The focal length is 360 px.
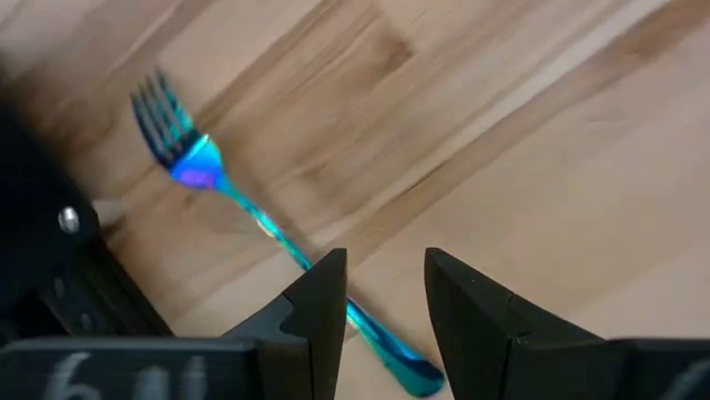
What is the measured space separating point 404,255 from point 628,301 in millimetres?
107

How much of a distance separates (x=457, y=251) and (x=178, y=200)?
14.1 centimetres

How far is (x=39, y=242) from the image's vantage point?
0.548 feet

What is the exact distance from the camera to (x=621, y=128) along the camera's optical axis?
0.511ft

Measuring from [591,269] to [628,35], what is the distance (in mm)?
103

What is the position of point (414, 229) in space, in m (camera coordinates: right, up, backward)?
(0.027, -0.013, -0.171)

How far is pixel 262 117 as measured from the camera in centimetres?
17.0

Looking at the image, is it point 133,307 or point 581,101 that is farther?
point 133,307

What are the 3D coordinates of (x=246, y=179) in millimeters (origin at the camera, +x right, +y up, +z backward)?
(-54, 12, -175)

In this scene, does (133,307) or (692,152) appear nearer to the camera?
(692,152)

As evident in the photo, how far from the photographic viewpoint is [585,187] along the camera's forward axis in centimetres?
16.1

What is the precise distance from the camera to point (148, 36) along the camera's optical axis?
169 mm

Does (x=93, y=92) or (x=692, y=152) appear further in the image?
(x=93, y=92)

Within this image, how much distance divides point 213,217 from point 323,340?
132mm

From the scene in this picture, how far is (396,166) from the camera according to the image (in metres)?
0.168

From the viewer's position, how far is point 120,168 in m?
0.181

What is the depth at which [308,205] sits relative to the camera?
0.174m

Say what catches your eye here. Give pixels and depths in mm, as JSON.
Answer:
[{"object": "teal-handled fork", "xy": [255, 217], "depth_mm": 177}]
